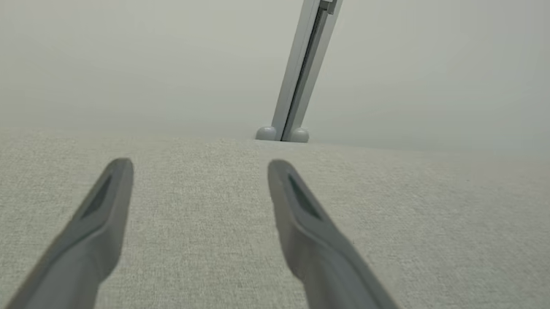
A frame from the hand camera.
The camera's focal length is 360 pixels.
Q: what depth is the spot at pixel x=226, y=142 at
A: Maybe 401 mm.
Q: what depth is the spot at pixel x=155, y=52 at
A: Maybe 588 mm.
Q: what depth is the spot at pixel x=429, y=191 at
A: Maybe 389 mm.
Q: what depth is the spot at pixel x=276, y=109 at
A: Maybe 710 mm.
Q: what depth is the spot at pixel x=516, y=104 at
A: Maybe 846 mm.
